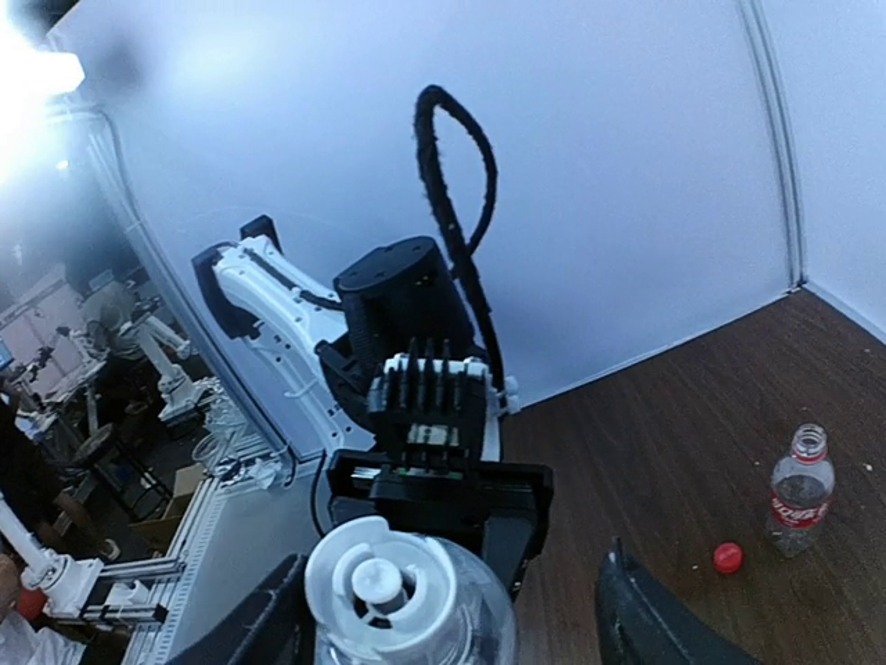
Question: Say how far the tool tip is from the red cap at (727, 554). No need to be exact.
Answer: Around 0.43 m

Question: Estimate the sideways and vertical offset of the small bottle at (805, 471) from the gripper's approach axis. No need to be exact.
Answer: 0.29 m right, 0.14 m down

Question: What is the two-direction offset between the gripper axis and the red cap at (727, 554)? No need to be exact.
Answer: 0.27 m right, 0.27 m down

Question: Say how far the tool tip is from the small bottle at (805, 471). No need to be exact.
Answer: Around 0.36 m

